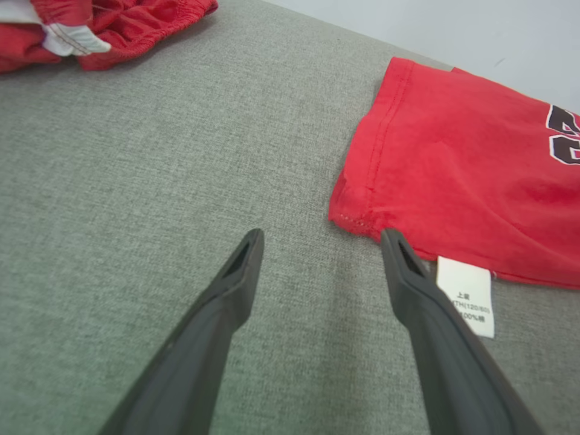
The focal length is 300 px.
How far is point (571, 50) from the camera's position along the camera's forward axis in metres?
0.447

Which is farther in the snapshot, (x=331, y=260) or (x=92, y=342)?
(x=331, y=260)

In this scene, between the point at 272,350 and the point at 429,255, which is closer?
the point at 272,350

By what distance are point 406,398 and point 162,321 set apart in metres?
0.093

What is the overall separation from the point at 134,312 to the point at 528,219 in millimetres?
189

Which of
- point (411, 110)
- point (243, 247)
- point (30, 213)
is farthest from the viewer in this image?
point (411, 110)

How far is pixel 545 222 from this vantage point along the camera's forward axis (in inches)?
5.77

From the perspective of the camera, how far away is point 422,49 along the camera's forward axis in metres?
0.491

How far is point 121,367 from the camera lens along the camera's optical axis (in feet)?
0.333

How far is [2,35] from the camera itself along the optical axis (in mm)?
135

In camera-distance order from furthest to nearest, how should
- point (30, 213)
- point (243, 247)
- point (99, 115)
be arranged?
point (99, 115)
point (30, 213)
point (243, 247)

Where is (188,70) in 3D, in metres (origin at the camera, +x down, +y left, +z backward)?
(-0.090, 0.062, -0.184)

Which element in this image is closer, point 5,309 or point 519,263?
point 5,309

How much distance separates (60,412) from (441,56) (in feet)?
2.056

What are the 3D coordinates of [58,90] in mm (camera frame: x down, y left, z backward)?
(-65, 118, -155)

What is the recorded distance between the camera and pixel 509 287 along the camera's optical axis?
0.448 ft

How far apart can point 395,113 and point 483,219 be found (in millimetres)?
81

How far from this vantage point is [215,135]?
0.509ft

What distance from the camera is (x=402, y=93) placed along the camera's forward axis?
19.0cm

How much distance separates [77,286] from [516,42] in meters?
0.663

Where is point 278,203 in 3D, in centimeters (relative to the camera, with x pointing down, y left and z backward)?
(-0.7, 0.6, -13.9)

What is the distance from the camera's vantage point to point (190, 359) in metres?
0.066

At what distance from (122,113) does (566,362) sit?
0.801 feet
